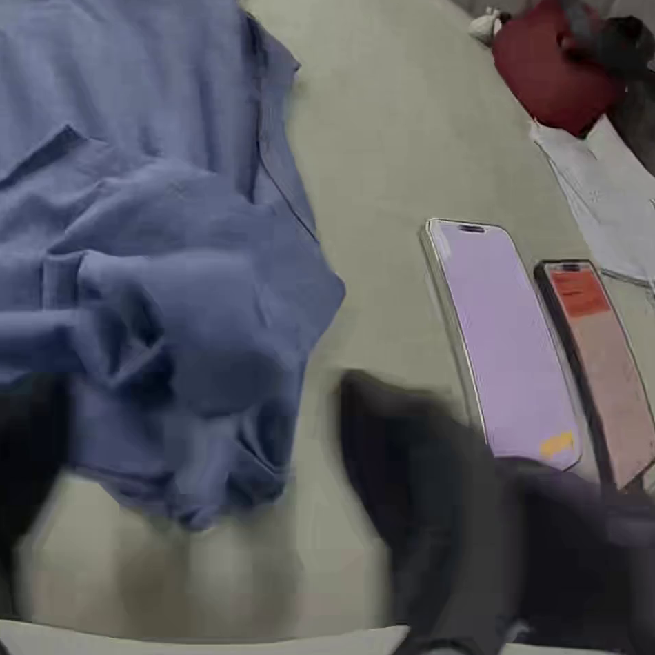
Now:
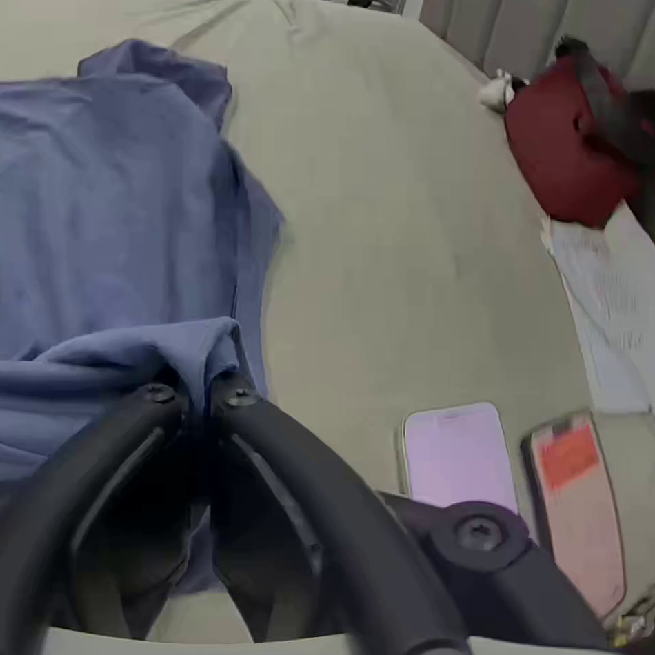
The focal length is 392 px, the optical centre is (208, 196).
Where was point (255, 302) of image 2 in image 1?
[278, 121]
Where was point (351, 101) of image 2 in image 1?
[351, 10]
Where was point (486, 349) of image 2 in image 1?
[490, 194]
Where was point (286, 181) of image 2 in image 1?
[297, 50]
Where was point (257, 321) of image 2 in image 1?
[283, 136]
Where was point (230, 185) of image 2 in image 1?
[249, 43]
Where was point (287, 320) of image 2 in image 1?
[308, 139]
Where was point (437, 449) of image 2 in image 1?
[462, 258]
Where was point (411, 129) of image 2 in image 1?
[406, 37]
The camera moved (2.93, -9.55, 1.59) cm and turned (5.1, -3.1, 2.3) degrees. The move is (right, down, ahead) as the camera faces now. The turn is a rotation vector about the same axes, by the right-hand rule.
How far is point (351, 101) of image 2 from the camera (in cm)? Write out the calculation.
In image 1: (351, 10)
Lens distortion: too large to triangulate
Depth by eye ≈ 45.8 cm
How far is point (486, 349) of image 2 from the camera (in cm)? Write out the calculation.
In image 1: (490, 194)
Lens distortion: too large to triangulate
Depth by eye ≈ 21.4 cm
